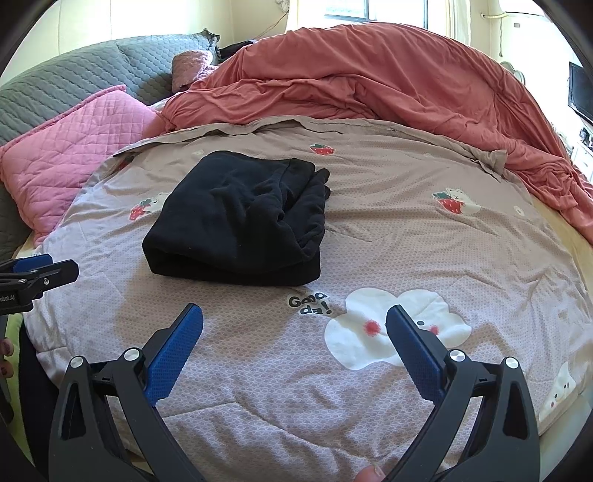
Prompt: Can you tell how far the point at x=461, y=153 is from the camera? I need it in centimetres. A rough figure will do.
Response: 47 centimetres.

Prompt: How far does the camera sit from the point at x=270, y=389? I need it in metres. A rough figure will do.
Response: 0.15 metres.

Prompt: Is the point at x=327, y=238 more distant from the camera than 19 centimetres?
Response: Yes.

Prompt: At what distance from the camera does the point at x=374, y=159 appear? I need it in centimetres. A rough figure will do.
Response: 44 centimetres.

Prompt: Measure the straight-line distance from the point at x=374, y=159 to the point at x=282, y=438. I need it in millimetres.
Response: 482 millimetres.

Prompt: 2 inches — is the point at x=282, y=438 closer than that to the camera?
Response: No.

